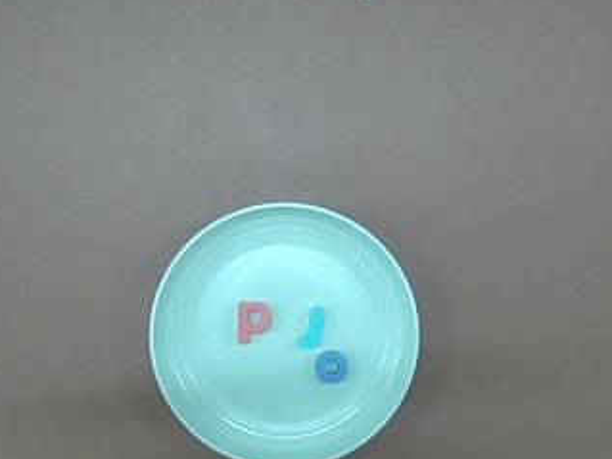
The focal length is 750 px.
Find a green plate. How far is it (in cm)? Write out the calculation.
Location: (282, 327)
Endpoints: (150, 336), (417, 336)
Apparent size = 417 - 150 = 267 px
Real size ≈ 19.6 cm
Depth = focal length * real size / apparent size = 750 * 19.6 / 267 = 55.1 cm
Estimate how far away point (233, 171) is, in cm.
55.4
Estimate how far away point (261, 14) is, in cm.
54.1
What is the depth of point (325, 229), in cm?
54.4
